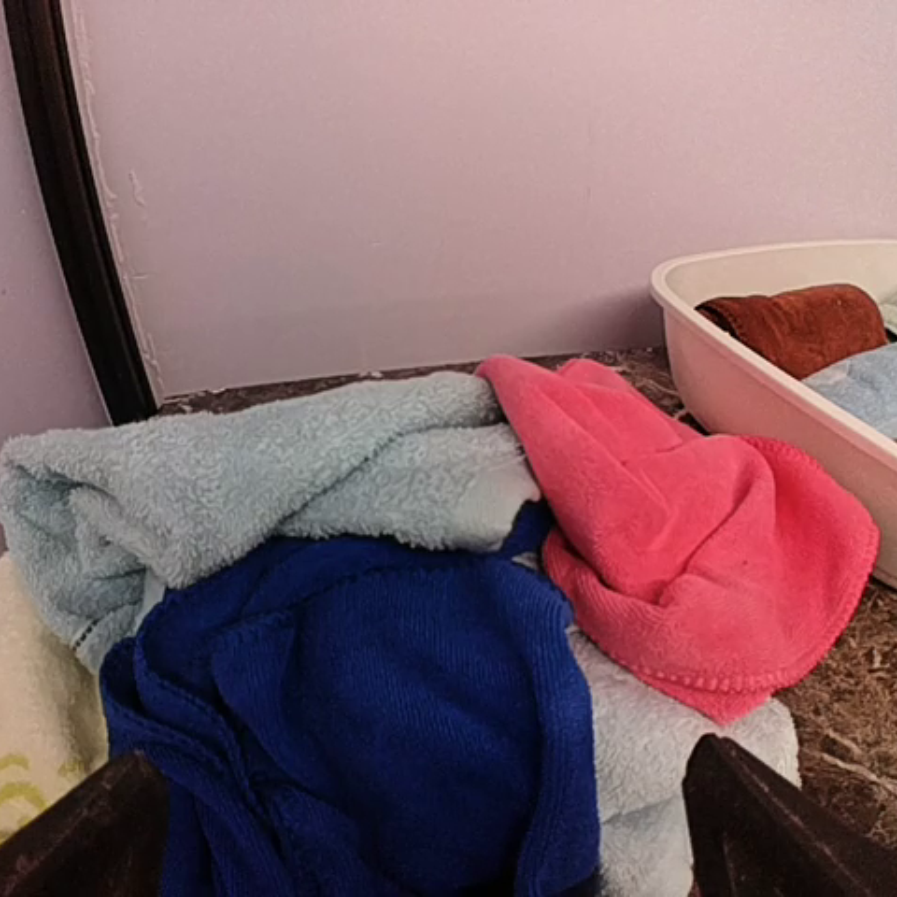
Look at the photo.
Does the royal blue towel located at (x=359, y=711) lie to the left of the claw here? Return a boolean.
true

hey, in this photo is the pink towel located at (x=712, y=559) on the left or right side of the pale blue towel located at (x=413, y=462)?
right

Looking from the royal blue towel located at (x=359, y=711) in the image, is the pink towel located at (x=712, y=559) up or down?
up

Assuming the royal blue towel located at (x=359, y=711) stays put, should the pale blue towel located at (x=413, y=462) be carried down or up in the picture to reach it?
down

